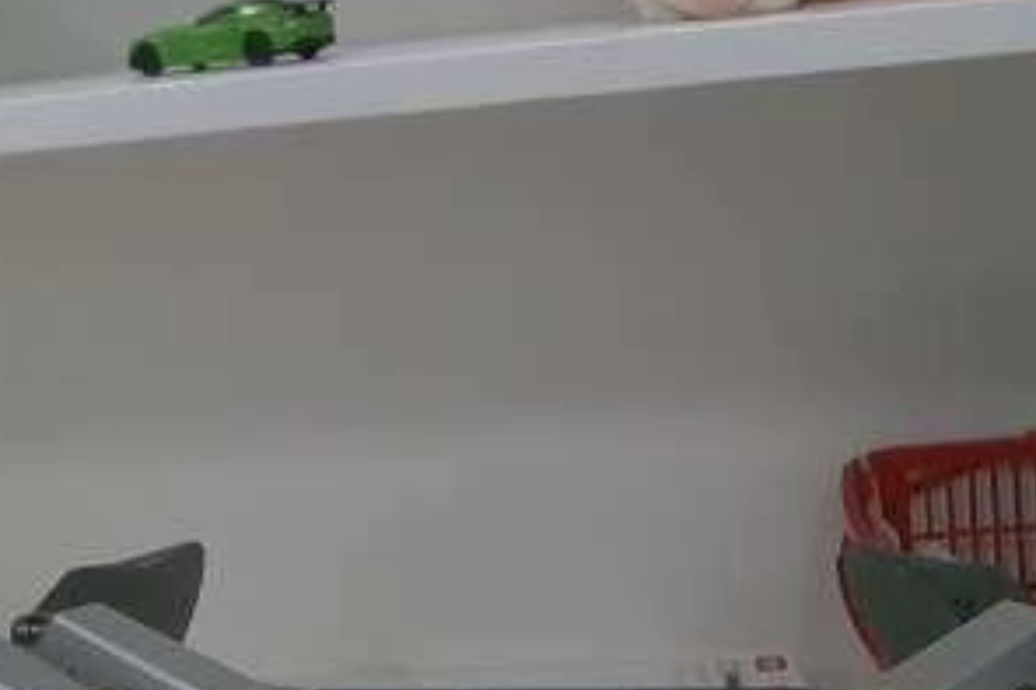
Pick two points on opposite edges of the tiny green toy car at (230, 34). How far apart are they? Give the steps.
Actual size ≈ 7.8 cm
Opposite edges: (132, 47), (333, 21)
Size in the image = √((333 - 132)² + (47 - 21)²) = 203 px
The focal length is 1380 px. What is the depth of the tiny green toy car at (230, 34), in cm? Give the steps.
Distance from the camera = focal length · actual size / size in the image = 1380 · 7.8 / 203 = 53.0 cm
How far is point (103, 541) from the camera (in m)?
0.763
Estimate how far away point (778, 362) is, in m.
0.702
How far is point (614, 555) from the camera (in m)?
0.731
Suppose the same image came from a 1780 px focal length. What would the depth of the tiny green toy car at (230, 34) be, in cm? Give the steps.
Distance from the camera = focal length · actual size / size in the image = 1780 · 7.8 / 203 = 68.4 cm
